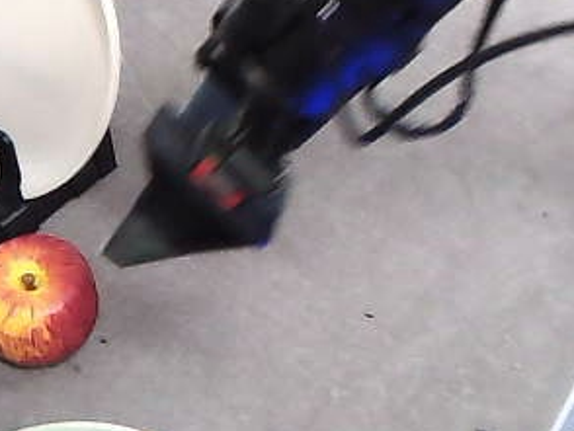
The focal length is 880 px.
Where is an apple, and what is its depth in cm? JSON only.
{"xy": [30, 289], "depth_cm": 49.7}
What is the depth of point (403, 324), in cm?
56.4
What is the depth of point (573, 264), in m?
0.598
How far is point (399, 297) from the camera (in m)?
0.578
